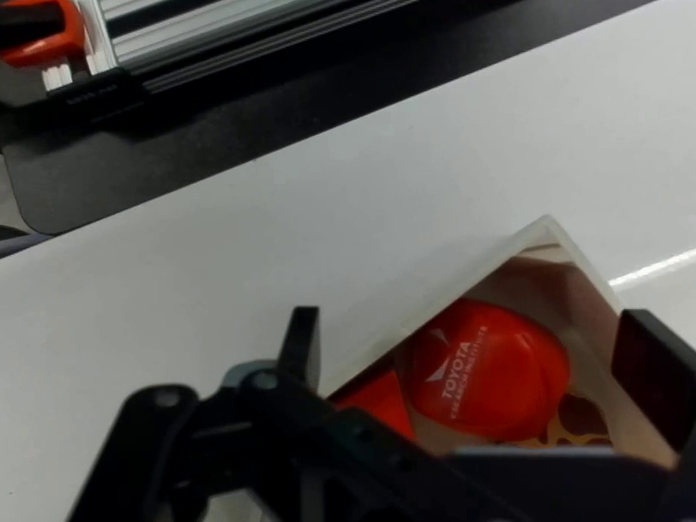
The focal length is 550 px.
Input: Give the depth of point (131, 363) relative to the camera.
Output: Relative to the camera, point (131, 363) sits at a depth of 25.0 centimeters.
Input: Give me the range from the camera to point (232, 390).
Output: Point (232, 390) has a depth from the camera of 11.7 centimeters.
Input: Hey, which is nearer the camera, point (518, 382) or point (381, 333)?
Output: Point (518, 382) and point (381, 333) differ in depth, and the closer of them is point (518, 382).
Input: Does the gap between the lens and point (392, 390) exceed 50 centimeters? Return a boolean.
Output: false
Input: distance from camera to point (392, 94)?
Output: The depth at point (392, 94) is 29.2 centimeters.
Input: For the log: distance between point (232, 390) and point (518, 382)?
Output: Taking depth into account, point (232, 390) and point (518, 382) are 10.7 centimeters apart.
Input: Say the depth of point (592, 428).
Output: Along the camera's viewing axis, point (592, 428) is 21.9 centimeters out.
